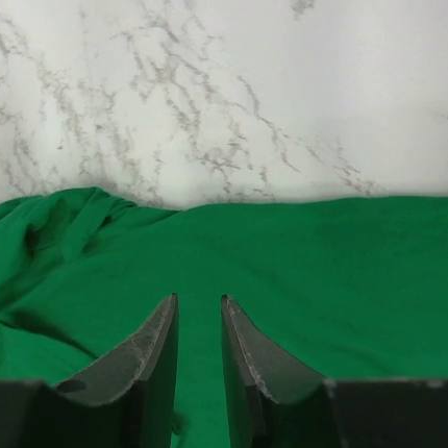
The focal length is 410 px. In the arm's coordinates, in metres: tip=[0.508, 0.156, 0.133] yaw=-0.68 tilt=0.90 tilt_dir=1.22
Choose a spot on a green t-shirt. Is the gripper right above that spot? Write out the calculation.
Green t-shirt: pixel (400, 285)
Where the gripper would land: (266, 279)
Offset right in the image: about 0.076 m
Offset up in the image: about -0.002 m
Image right, in the arm's axes = (cos(yaw), sin(yaw)) = (cos(-0.68), sin(-0.68)) = (0.778, -0.629)
Image up, in the arm's axes = (-sin(yaw), cos(yaw)) = (0.629, 0.778)
Move = offset right * image right + offset up * image up = 0.076 * (0.778, -0.629) + (-0.002) * (0.629, 0.778) = (0.058, -0.049) m
Goal = tip + move = (0.508, 0.156) + (0.058, -0.049) = (0.566, 0.107) m
Distance to move = sqrt(0.058^2 + (-0.049)^2) = 0.076 m
Lined up (within 0.02 m)? 0.076 >= 0.02, so no
